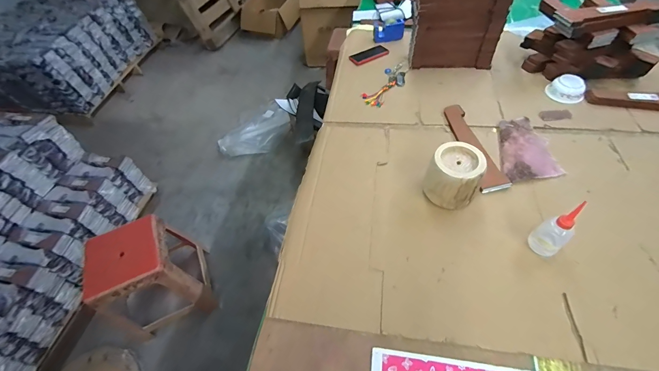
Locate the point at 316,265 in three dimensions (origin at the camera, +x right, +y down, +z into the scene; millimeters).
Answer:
(-31, 196, 732)

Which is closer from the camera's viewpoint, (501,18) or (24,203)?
(501,18)

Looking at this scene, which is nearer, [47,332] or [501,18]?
[501,18]

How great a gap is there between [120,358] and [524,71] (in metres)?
1.98

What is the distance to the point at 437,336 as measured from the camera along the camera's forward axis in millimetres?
624

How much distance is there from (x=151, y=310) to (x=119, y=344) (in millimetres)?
165

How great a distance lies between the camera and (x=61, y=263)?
124.8 centimetres

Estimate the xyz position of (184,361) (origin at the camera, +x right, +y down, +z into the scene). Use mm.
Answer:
(-611, 739, 1255)

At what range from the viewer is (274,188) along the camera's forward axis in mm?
1779

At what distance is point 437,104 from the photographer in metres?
1.05

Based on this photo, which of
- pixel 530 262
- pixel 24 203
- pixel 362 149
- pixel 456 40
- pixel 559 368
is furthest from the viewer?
pixel 24 203

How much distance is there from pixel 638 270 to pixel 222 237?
1539 millimetres

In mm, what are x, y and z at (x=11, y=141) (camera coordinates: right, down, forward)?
(-1387, -190, 1296)

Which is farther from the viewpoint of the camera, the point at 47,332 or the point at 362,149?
the point at 47,332

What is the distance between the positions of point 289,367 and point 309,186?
46.0 cm

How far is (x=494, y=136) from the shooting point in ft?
3.06

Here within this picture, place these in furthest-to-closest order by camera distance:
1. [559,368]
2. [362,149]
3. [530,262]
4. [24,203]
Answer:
[24,203]
[362,149]
[530,262]
[559,368]

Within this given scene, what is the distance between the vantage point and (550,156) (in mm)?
871

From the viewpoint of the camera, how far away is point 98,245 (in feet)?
3.60

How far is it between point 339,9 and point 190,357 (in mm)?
2289

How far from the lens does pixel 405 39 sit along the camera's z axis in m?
1.34

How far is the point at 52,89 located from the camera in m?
2.06

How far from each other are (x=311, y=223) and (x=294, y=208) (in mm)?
83
